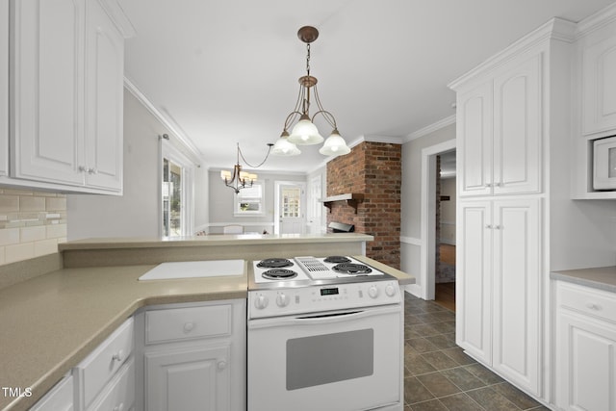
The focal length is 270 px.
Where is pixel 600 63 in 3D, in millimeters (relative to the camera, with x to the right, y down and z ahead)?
(1686, -822, 1546)

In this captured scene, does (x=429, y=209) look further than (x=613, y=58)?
Yes

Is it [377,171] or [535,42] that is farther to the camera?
[377,171]

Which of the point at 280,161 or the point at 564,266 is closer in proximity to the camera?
the point at 564,266

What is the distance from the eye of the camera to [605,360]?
4.55 feet

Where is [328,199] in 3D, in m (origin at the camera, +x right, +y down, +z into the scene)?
(0.36, -0.10, 4.70)

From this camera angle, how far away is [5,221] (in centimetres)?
124

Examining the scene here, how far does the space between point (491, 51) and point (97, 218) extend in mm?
3088

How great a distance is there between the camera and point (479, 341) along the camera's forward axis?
212 cm

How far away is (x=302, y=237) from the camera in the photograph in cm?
202

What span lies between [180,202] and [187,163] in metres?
0.66

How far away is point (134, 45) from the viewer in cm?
180

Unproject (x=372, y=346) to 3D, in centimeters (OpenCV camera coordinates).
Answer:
(34, 76, 143)

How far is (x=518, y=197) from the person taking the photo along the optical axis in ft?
5.88

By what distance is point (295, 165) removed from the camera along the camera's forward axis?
6379 mm

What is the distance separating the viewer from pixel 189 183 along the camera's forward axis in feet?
15.6

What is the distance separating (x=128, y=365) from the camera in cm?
109

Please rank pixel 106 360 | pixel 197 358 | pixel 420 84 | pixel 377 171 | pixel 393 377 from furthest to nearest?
pixel 377 171 > pixel 420 84 > pixel 393 377 > pixel 197 358 > pixel 106 360

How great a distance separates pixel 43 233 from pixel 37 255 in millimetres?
125

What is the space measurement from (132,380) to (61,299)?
0.44 m

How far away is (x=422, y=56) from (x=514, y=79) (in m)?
0.63

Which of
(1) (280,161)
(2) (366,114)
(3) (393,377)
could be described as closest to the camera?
(3) (393,377)

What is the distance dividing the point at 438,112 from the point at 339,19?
1.95 metres
